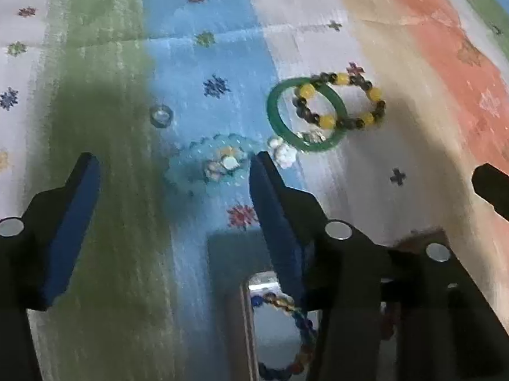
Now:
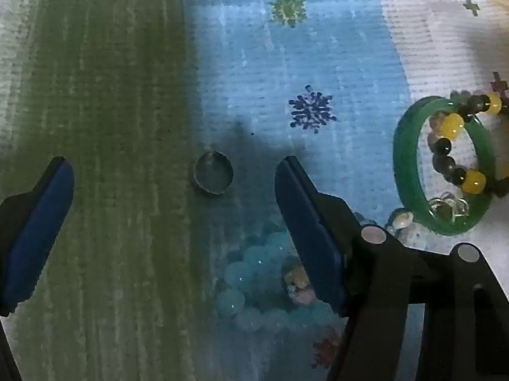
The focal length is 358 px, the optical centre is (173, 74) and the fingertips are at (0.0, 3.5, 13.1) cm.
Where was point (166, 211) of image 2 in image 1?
[138, 134]
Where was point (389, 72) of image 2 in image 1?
[264, 65]
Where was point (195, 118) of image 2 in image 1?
[153, 92]
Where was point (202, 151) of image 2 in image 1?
[156, 106]
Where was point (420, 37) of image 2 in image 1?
[289, 46]
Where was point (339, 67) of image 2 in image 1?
[232, 65]
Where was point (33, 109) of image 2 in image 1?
[67, 91]
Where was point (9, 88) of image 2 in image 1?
[52, 81]
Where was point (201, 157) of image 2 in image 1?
[156, 108]
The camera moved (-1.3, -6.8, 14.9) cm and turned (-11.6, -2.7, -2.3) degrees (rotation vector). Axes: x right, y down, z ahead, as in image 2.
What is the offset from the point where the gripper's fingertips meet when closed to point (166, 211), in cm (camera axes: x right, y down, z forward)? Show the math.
Match in image 1: (138, 134)
Lens distortion: small
Without the rotation = (138, 134) rotated by (11.6, 2.7, 2.3) degrees = (154, 60)
Parallax in y = 60 - 211 = -151 px
Pixels from centre = 60 - 74 = -14 px
Depth = (focal length * move down - pixels from centre * move ahead) / parallax = (358 * (-6.8) - (-14) * 14.9) / (-151) = (-2434.4 - (-208.6)) / (-151) = -2225.8 / (-151) = 14.7 cm
Right of the camera ≈ -0.3 cm
Down from the camera ≈ 6.0 cm
From the fingertips = (right, down, depth) - fingertips = (-0.3, 6.0, 14.7) - (0.0, 3.5, 13.1) = (-0.3, 2.5, 1.6) cm
Between the fingers? no
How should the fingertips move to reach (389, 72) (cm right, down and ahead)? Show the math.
Match in image 1: (264, 65)
Lens distortion: too large to triangulate
Depth by eye ≈ 16.5 cm
Right of the camera ≈ 11.5 cm
Down from the camera ≈ -0.1 cm
From the fingertips = (right, down, depth) - fingertips = (11.5, -0.1, 16.5) - (0.0, 3.5, 13.1) = (11.5, -3.6, 3.4) cm
Between the fingers? no
